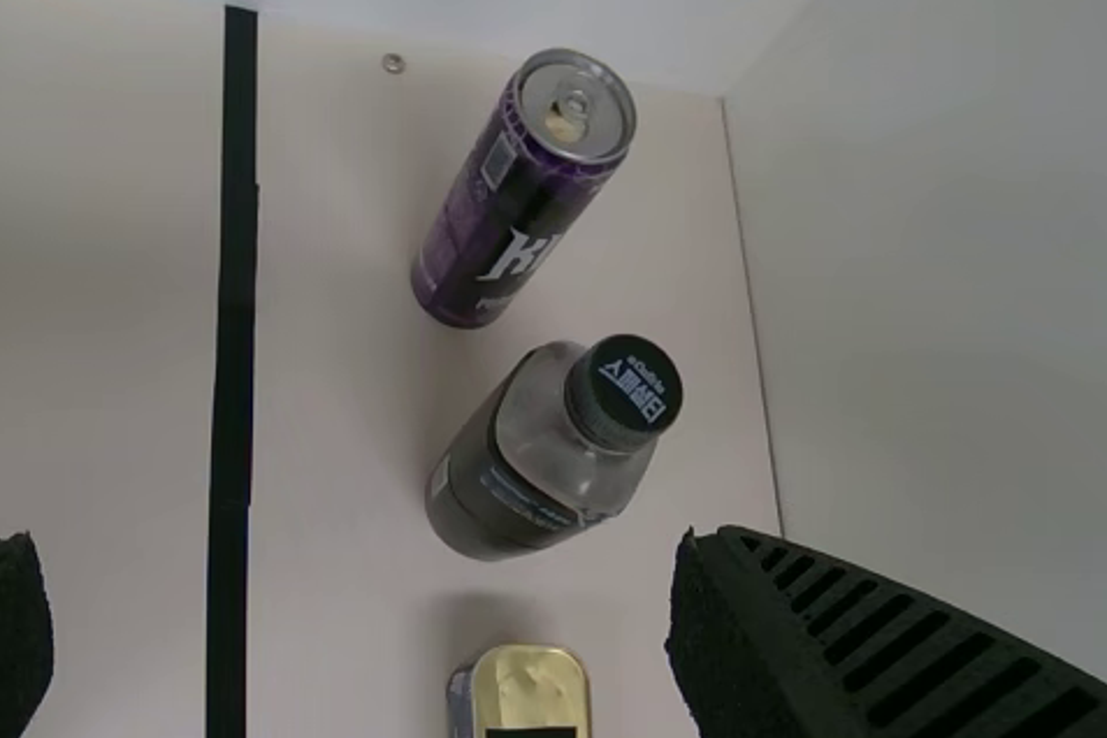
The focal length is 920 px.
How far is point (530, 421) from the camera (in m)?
0.350
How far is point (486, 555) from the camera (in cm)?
44.5
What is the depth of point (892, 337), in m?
0.457
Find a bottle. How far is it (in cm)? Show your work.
Location: (551, 458)
Endpoints: (492, 393), (623, 507)
Apparent span = √((623 - 492)² + (507 - 393)²) = 174 px
Actual span ≈ 6.9 cm
Depth = focal length × actual span / apparent span = 920 × 6.9 / 174 = 36.5 cm
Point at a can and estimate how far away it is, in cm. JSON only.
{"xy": [555, 138], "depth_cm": 36.4}
